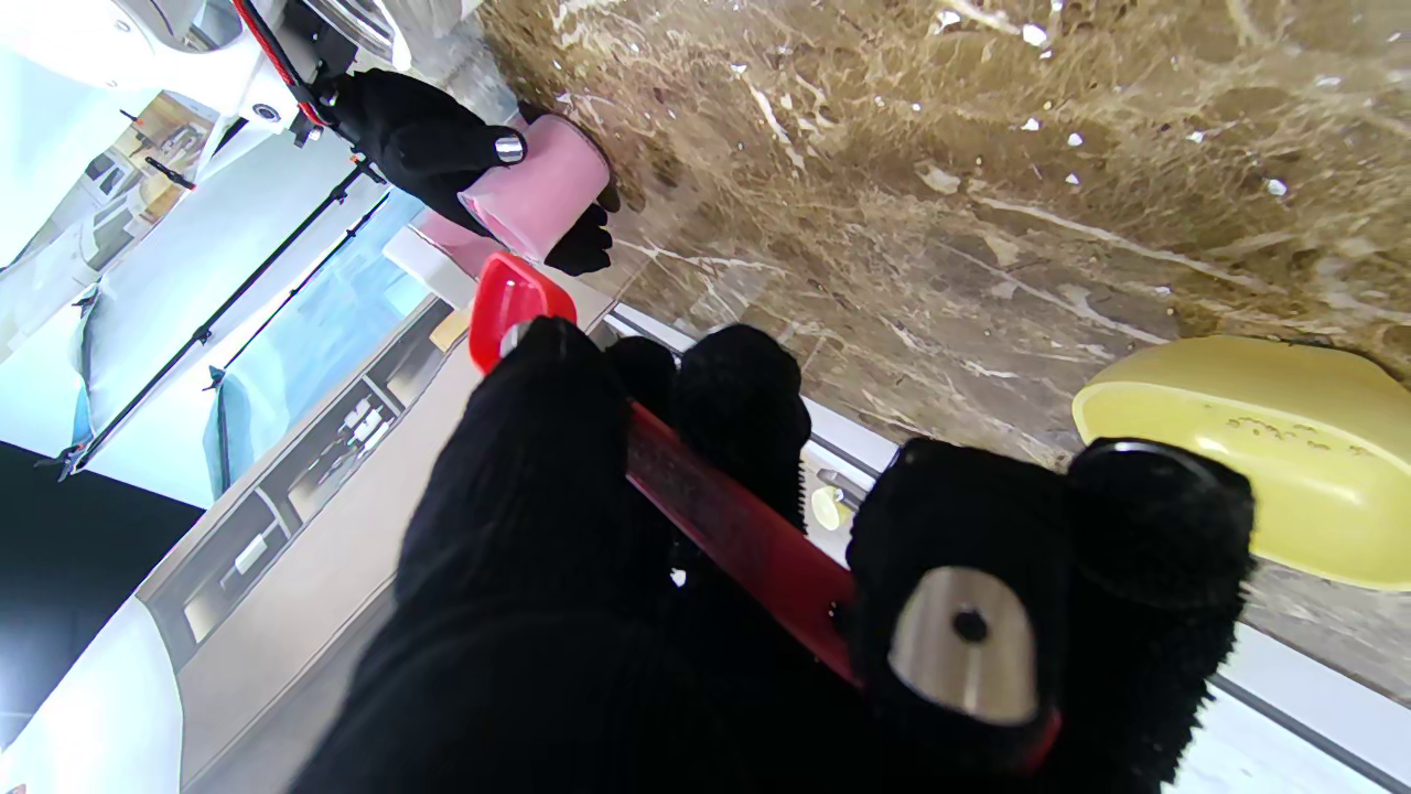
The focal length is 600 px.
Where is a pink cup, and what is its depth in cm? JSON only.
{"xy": [531, 196], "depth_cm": 36.0}
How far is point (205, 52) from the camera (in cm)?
30.1
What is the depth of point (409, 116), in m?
0.347
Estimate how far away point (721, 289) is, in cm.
44.9
